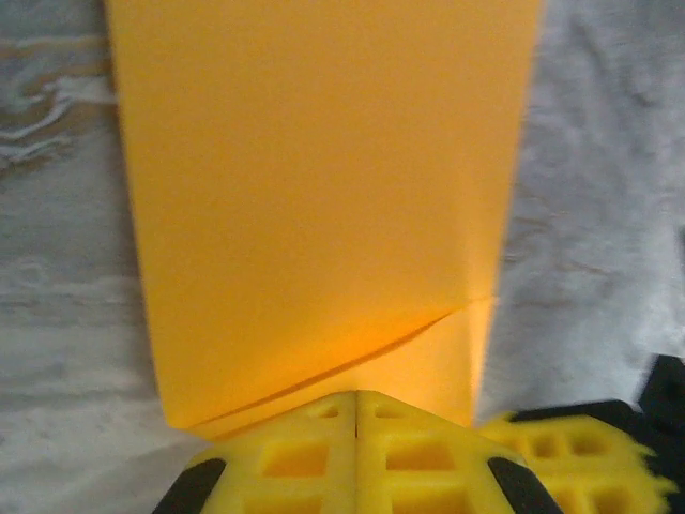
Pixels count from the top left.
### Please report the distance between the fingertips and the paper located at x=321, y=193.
about 2.0 in

